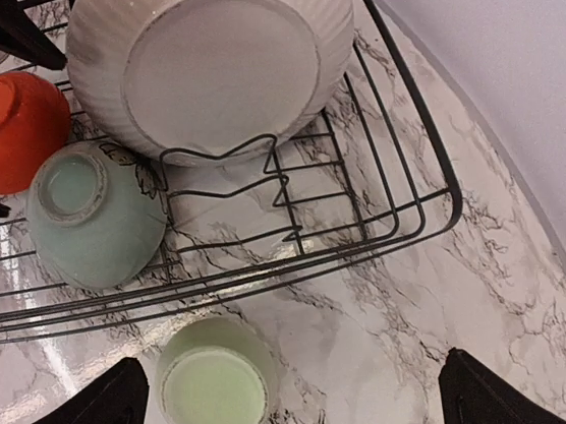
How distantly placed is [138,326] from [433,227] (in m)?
0.281

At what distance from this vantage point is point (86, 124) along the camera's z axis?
0.952 feet

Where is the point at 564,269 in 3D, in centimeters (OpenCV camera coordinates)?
(35.6, 7.6, 34.1)

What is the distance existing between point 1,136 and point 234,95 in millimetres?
187

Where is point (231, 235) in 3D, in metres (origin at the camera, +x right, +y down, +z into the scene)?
(-0.042, 0.019, 0.287)

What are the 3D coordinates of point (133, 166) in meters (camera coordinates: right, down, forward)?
(-0.107, -0.032, 0.234)

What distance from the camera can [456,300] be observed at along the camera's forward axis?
30.6cm

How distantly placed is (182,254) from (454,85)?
36.8 cm

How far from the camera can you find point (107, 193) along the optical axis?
7.93 inches

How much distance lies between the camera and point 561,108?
0.953 feet

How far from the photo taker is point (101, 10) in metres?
0.158

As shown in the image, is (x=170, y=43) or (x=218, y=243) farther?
(x=218, y=243)

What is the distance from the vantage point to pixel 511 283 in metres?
0.322

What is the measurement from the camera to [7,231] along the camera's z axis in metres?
0.250

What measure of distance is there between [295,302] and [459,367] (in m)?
0.204

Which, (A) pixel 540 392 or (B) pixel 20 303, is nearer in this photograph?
(B) pixel 20 303

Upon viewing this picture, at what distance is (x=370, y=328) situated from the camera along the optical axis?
0.285m

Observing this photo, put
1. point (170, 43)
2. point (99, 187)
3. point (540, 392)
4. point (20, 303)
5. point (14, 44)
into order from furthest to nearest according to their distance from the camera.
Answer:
point (540, 392) > point (20, 303) > point (99, 187) > point (170, 43) > point (14, 44)

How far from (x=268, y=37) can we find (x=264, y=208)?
149 mm

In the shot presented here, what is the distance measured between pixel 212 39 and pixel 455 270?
29.4 cm

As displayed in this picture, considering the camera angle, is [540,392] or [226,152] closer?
[226,152]

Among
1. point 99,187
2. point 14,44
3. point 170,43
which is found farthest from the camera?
point 99,187

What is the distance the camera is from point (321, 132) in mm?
328
